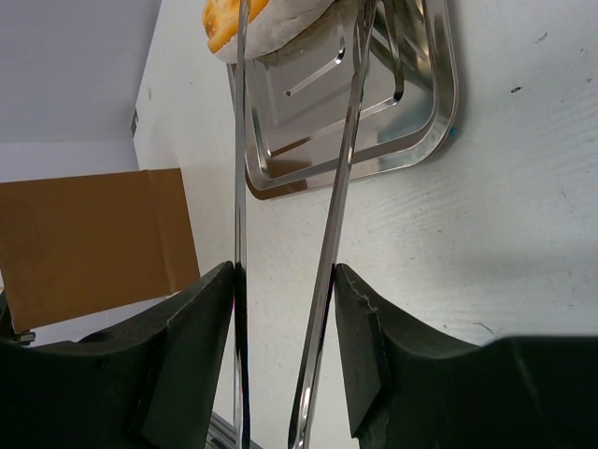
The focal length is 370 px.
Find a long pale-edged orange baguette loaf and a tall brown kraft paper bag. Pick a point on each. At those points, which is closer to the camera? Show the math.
Long pale-edged orange baguette loaf: pixel (281, 22), depth ≈ 26.8 cm
Tall brown kraft paper bag: pixel (94, 235), depth ≈ 55.4 cm
Compare the depths: 26.8 < 55.4
Closer to the camera: long pale-edged orange baguette loaf
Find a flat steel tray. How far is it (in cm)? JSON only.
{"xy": [374, 154], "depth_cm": 24.1}
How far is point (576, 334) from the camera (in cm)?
16.1
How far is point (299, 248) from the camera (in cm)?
34.8
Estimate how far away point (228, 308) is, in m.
0.138
